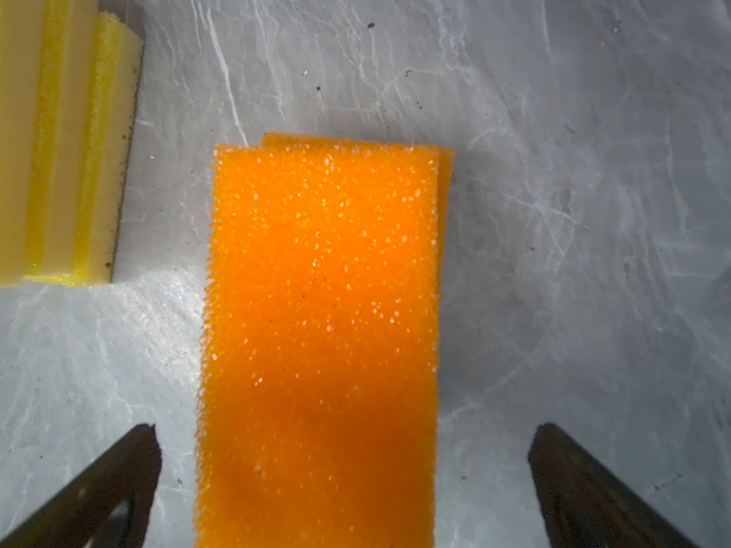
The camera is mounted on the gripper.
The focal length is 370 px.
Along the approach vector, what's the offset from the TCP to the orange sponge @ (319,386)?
~0.013 metres
